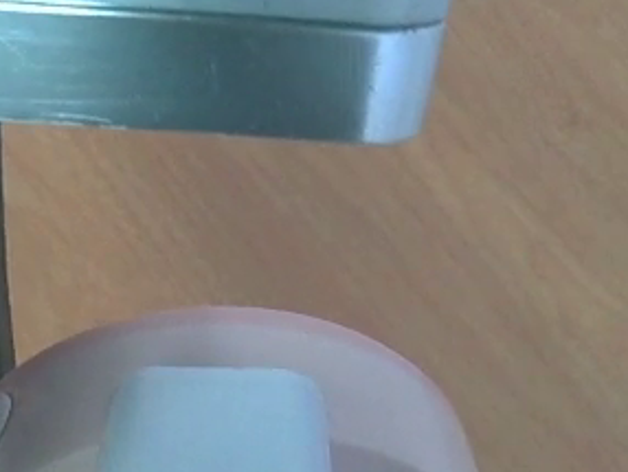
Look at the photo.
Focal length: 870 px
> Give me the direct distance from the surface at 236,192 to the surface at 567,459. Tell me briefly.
About 17.9 cm, straight-line.
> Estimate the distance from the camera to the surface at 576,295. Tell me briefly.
40.2 cm or so.
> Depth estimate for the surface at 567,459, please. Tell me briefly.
That's 36.7 cm.
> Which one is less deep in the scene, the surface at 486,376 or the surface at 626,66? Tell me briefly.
The closer one is the surface at 486,376.
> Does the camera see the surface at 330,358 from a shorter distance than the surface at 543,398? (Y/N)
Y
